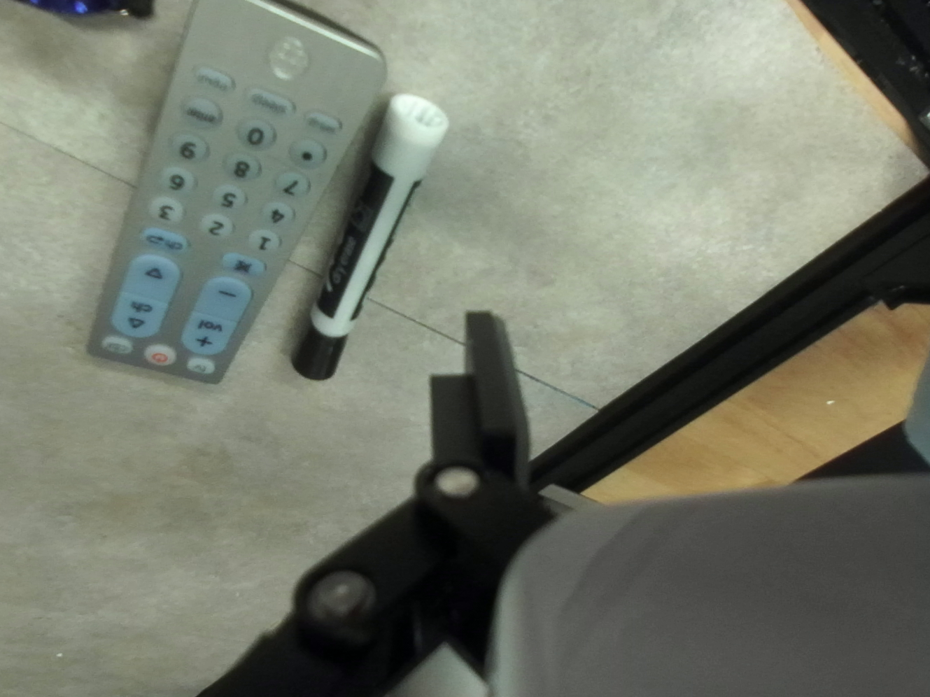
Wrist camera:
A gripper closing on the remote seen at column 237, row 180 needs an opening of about 1.9 in.
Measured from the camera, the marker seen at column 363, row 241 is 9.6 in away.
